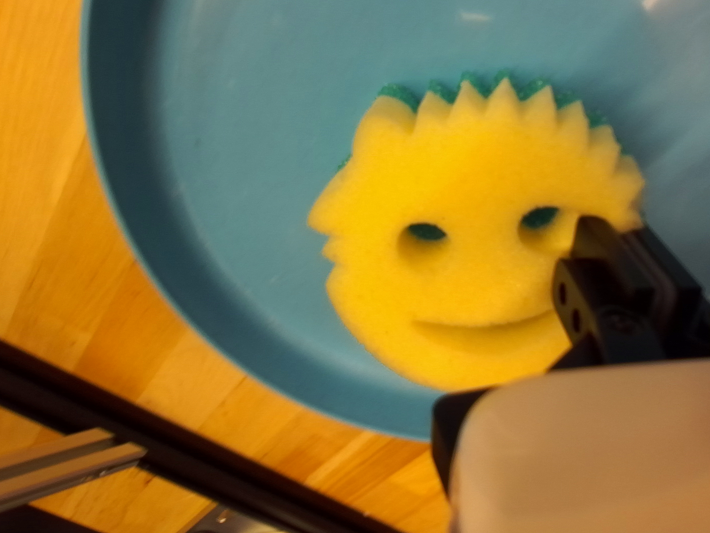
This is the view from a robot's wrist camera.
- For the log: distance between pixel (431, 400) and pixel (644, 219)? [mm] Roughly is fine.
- approximately 124 mm
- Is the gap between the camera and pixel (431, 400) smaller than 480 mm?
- yep
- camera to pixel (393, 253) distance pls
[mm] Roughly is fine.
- approximately 158 mm
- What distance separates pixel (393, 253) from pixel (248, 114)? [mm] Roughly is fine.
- approximately 73 mm
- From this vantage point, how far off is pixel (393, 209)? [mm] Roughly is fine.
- approximately 151 mm
